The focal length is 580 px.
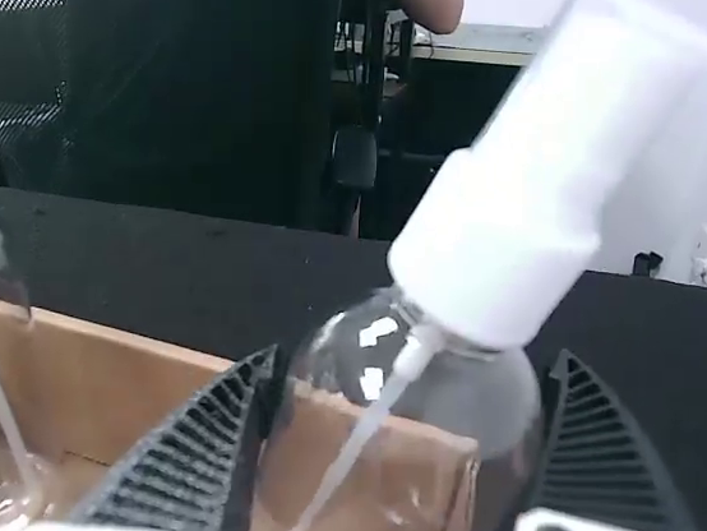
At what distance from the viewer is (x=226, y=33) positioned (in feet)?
1.786

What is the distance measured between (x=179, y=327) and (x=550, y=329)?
0.536ft

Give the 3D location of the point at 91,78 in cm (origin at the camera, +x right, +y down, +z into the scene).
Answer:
(-25.8, -18.4, 56.7)

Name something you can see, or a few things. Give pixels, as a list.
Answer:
- leaning bottle [449, 387]

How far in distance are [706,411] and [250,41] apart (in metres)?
0.483

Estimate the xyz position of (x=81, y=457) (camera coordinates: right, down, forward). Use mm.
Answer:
(-85, 60, 181)

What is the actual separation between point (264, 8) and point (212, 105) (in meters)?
0.109

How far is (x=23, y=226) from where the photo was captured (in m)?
0.311

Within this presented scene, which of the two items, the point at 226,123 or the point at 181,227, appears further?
the point at 226,123

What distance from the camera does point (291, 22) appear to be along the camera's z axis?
548mm

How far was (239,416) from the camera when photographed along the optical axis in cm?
10.4

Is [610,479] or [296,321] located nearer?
[610,479]

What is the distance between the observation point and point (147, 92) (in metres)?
0.576

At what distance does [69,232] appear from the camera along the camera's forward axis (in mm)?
308

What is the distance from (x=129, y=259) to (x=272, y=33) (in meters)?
0.343

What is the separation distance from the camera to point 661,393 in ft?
0.759

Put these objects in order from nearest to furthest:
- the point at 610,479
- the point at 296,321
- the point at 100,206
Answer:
the point at 610,479 < the point at 296,321 < the point at 100,206

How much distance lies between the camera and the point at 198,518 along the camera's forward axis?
84mm
